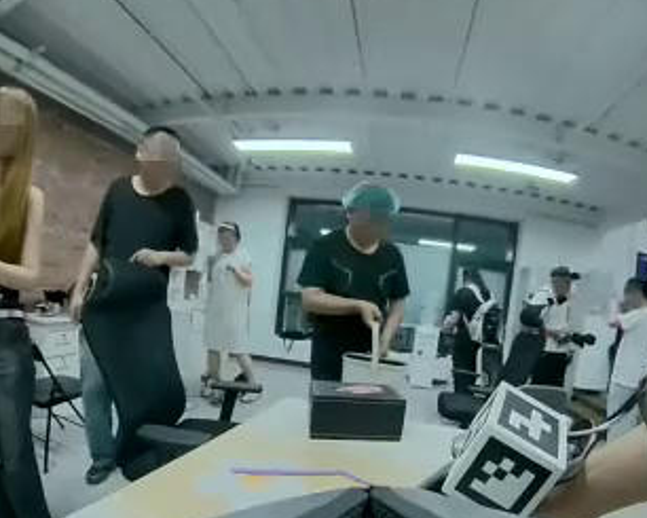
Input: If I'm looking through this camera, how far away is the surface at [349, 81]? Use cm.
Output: 266 cm.
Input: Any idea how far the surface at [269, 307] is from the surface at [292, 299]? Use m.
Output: 0.38 m.
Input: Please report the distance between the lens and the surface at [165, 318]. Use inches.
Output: 54 in.
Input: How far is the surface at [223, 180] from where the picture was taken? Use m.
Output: 4.54 m.
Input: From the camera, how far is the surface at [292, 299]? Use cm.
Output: 489 cm.
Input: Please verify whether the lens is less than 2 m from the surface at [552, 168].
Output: No.
